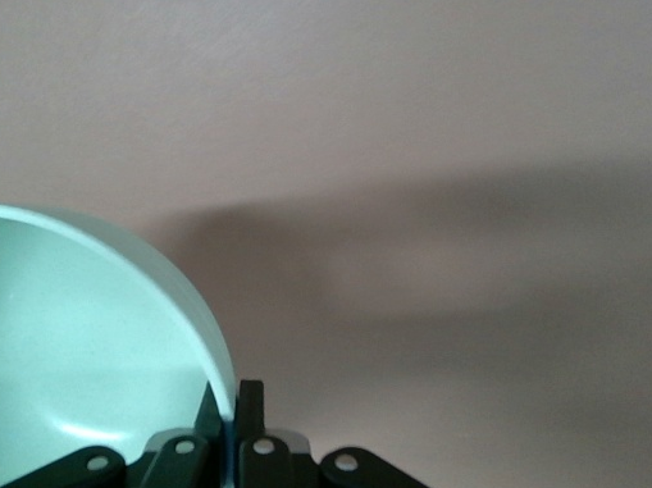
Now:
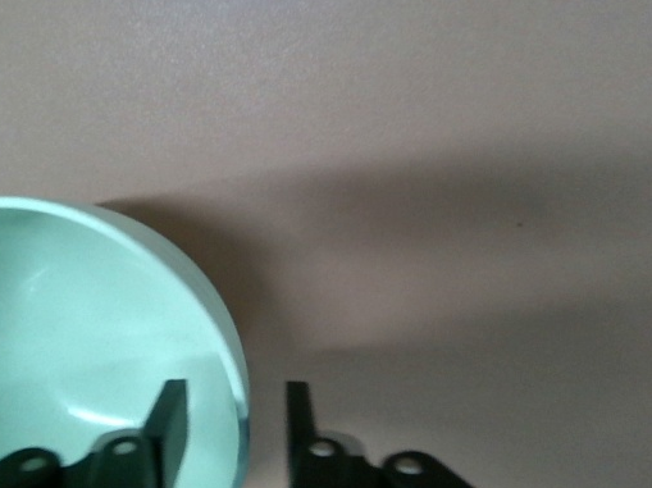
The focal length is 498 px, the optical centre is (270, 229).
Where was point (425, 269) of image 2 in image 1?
[283, 258]
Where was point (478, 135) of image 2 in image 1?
[316, 168]
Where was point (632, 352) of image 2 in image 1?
[418, 322]
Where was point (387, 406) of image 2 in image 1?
[258, 354]
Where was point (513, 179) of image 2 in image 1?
[339, 200]
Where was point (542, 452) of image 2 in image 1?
[362, 390]
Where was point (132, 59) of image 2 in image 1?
[86, 101]
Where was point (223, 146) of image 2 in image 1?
[147, 166]
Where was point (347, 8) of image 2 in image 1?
[231, 78]
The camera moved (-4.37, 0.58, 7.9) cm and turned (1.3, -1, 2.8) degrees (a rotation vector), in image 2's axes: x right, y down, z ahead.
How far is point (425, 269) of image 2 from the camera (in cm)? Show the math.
Match in image 1: (283, 258)
Lens distortion: small
Without the rotation = (283, 258) rotated by (-1.3, 1, -2.8) degrees = (293, 268)
Parallax in x = 293 - 425 = -132 px
Pixels from centre = 293 - 270 = 23 px
Depth = (focal length * move right - pixels from centre * move ahead) / parallax = (498 * (-4.37) - 23 * 7.9) / (-132) = (-2176.26 - 181.7) / (-132) = -2357.96 / (-132) = 17.9 cm
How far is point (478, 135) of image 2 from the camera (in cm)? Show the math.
Match in image 1: (316, 168)
Lens distortion: small
Without the rotation = (316, 168) rotated by (-1.3, 1, -2.8) degrees = (322, 177)
Parallax in x = 322 - 478 = -156 px
Pixels from centre = 322 - 270 = 52 px
Depth = (focal length * move right - pixels from centre * move ahead) / parallax = (498 * (-4.37) - 52 * 7.9) / (-156) = (-2176.26 - 410.8) / (-156) = -2587.06 / (-156) = 16.6 cm
